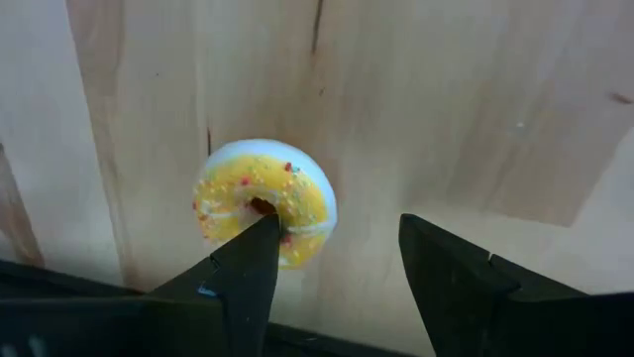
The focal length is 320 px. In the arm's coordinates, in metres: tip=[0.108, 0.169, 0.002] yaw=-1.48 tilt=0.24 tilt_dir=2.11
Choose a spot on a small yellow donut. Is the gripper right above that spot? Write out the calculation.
Small yellow donut: pixel (264, 201)
Spot straight below the gripper: (350, 215)
Gap right in the picture: about -0.026 m
Gap up in the picture: about 0.012 m
Picture right, in the arm's axes = (cos(yaw), sin(yaw)) = (cos(-1.48), sin(-1.48)) = (0.091, -0.996)
Picture up, in the arm's axes = (-sin(yaw), cos(yaw)) = (0.996, 0.091)
Move = gap right * picture right + gap up * picture up = -0.026 * (0.091, -0.996) + 0.012 * (0.996, 0.091) = (0.010, 0.027) m
Target = tip + move = (0.108, 0.169) + (0.010, 0.027) = (0.118, 0.196) m
Distance to move = sqrt(0.010^2 + 0.027^2) = 0.029 m
Lined up (within 0.02 m)? 0.029 >= 0.02, so no
